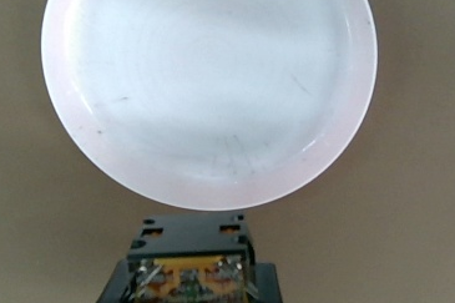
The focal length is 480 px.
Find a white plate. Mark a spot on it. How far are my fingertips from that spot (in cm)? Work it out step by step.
Where the fingertips would meet: at (199, 291), depth ~ 16.4 cm
White plate: at (210, 48), depth ~ 27.9 cm
Forward = object depth - fingertip depth = 27.9 - 16.4 = 11.5 cm
Right of the fingertips ~ -0.1 cm
Down from the fingertips ~ -9.9 cm
Straight-line distance = sqrt(forward**2 + right**2 + down**2) = sqrt(11.5**2 + (-0.1)**2 + (-9.9)**2) = 15.2 cm
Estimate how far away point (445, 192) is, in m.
0.317
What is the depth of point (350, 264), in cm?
34.5
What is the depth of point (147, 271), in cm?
12.7
